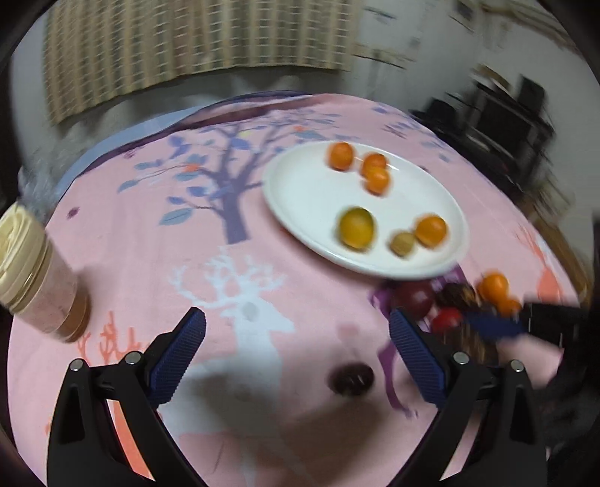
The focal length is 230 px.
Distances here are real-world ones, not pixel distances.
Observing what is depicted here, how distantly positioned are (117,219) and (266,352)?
251 mm

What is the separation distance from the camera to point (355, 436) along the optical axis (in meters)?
0.118

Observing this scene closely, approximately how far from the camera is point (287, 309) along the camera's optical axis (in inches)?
7.30

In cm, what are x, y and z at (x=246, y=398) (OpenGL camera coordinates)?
(-3.6, -10.7, -13.5)

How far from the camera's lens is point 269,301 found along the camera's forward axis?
19.0 cm

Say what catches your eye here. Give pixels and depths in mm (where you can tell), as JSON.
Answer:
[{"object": "pink tablecloth", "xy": [149, 244], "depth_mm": 215}, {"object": "lidded cup", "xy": [33, 277]}]

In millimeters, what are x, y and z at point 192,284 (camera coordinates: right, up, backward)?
(-95, -34, -192)

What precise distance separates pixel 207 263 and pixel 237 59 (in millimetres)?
908

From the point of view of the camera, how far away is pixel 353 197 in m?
0.288

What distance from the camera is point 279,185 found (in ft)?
0.867

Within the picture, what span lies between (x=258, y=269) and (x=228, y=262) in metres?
0.030

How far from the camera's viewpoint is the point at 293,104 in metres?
0.522

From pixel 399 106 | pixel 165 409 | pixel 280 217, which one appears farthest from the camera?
pixel 399 106

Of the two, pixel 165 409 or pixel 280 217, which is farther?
pixel 280 217

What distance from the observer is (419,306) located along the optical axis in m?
0.161

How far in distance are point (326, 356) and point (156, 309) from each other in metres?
0.149

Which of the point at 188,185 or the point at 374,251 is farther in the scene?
the point at 188,185

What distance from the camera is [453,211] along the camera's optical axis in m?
0.258
